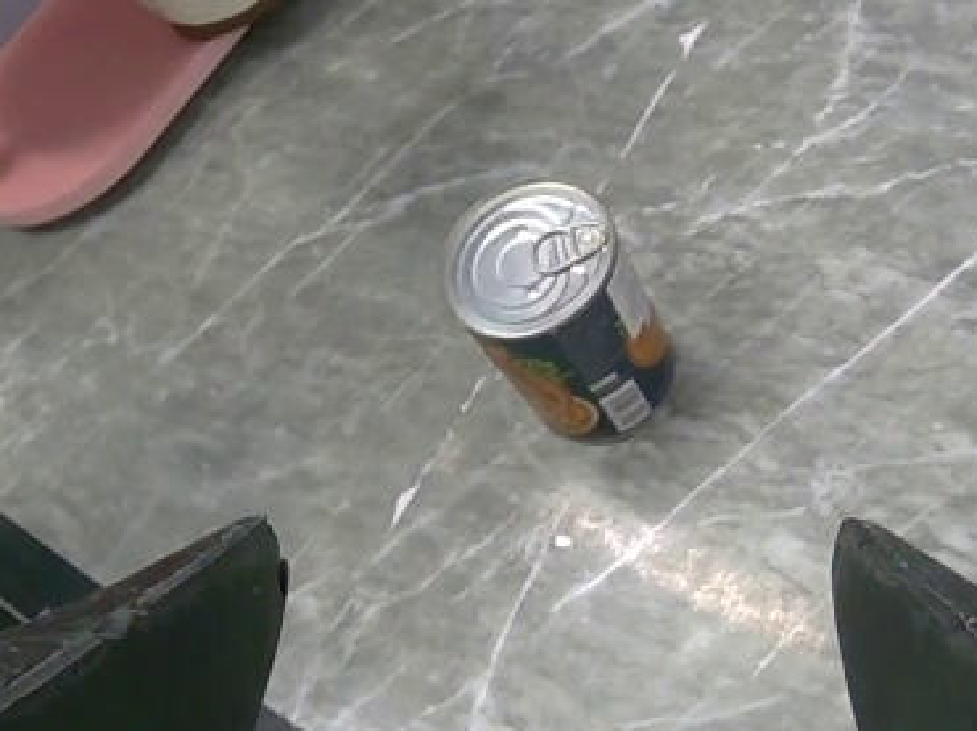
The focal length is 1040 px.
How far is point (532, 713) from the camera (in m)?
0.448
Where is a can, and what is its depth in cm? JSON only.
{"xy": [537, 275], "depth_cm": 41.0}
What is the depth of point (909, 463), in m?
0.442
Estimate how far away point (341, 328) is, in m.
0.569
